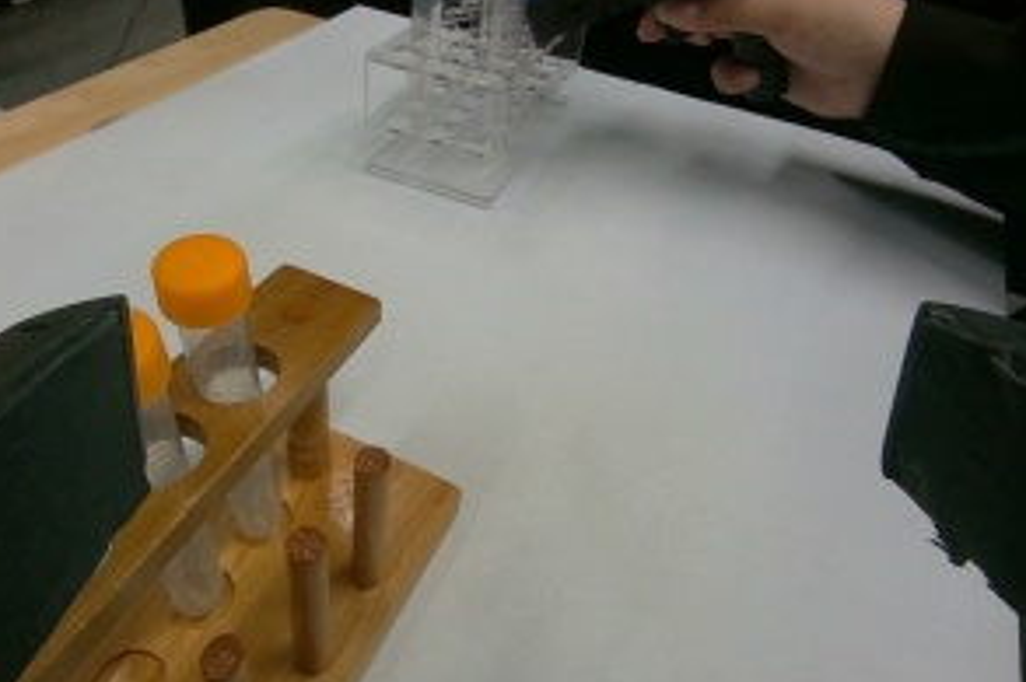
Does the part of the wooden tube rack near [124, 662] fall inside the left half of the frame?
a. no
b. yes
b

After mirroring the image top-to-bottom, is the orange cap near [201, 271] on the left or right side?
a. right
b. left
b

